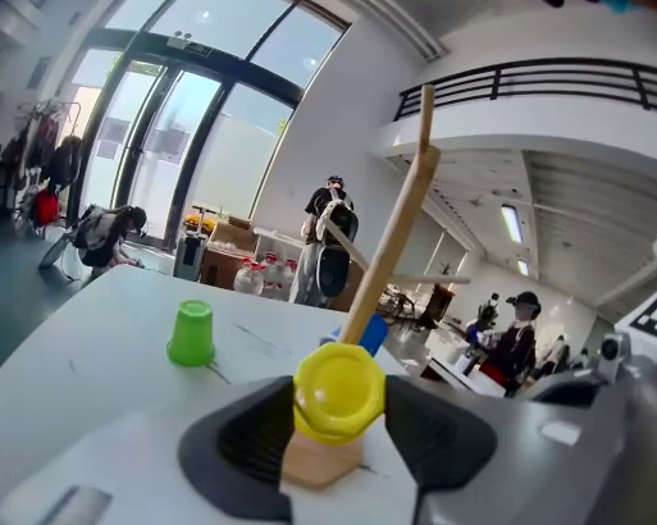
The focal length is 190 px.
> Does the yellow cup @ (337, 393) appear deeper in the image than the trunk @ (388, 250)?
no
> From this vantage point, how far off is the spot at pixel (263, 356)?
approximately 12.0 inches
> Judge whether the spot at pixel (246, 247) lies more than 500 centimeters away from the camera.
no
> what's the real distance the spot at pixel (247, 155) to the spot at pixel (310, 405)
approximately 115.9 inches
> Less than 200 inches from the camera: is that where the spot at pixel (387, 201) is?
yes
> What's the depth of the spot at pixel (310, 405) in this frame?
approximately 3.1 inches
